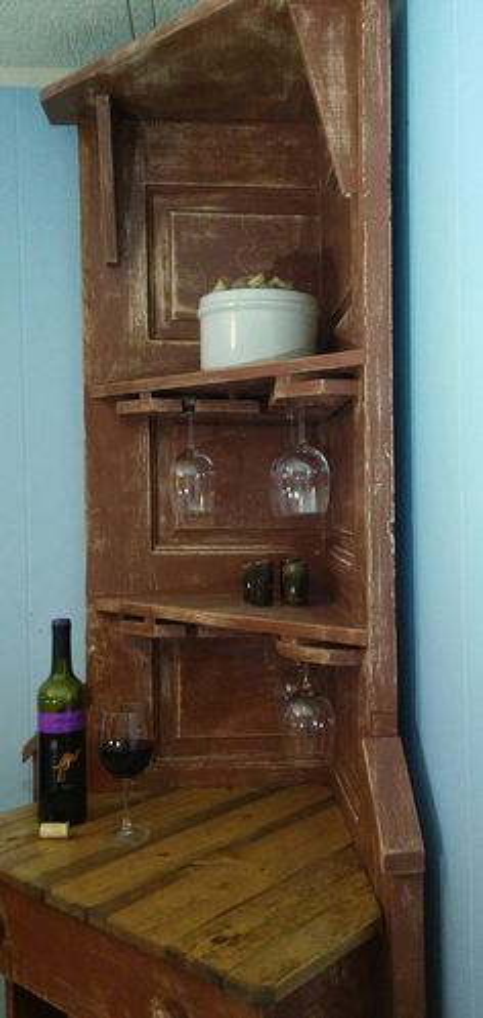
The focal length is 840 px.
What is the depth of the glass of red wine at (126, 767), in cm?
126.3
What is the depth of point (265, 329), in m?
1.257
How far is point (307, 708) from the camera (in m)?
1.354
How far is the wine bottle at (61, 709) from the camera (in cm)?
131.0
